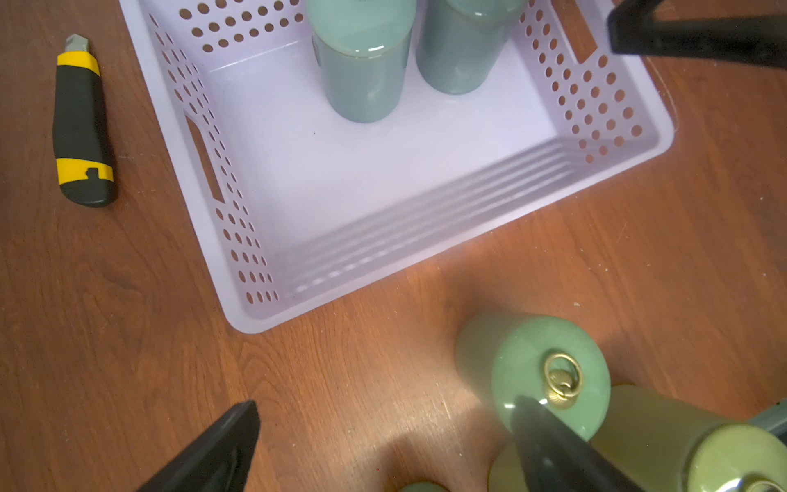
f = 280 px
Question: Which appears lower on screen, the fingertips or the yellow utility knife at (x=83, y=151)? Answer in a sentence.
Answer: The fingertips are lower in the image.

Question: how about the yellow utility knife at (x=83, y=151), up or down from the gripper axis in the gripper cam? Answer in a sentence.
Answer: Nudge it up.

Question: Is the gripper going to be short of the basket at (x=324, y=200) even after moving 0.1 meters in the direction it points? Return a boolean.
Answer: true

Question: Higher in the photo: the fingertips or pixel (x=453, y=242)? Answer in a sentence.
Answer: In the photo, pixel (x=453, y=242) appears higher than the fingertips.

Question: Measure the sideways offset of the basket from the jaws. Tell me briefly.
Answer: 0.062 meters left, approximately.

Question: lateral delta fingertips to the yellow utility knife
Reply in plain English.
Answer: 0.269 meters left to line up with the yellow utility knife.

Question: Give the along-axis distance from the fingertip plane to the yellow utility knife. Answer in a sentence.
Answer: The yellow utility knife is 0.192 meters ahead.

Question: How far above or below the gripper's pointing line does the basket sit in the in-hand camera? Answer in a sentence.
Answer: Shift 0.008 meters up to line up.

